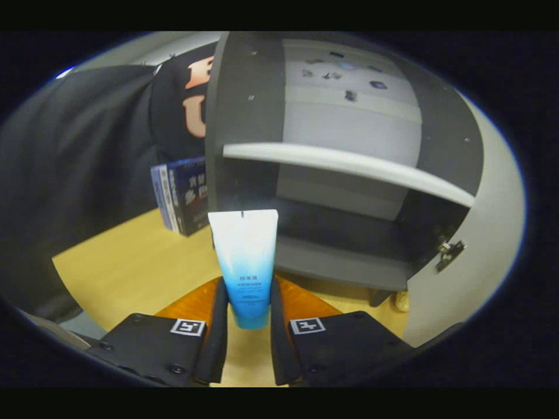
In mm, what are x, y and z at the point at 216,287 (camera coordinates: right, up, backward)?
(-45, -60, -119)

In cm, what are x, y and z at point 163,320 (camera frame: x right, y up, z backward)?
(-5.4, -5.7, -6.1)

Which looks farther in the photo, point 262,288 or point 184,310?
point 262,288

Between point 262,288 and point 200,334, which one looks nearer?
point 200,334

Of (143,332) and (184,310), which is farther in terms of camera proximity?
(184,310)

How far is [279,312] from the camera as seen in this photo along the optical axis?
9.2cm

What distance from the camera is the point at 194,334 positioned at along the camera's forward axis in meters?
0.058

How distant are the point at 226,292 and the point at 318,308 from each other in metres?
0.070

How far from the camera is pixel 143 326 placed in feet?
0.167

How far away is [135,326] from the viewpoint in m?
0.048

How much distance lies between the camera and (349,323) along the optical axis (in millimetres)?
71

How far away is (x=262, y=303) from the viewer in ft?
0.420

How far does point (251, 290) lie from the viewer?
0.120m

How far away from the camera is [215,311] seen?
3.39 inches

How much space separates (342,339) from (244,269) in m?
0.079

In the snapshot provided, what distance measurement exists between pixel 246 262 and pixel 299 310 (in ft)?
0.157

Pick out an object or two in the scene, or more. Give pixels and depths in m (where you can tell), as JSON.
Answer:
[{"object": "tube", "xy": [244, 262], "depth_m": 0.112}, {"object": "open cabinet", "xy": [337, 174]}]

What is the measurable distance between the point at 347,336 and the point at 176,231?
55.7cm
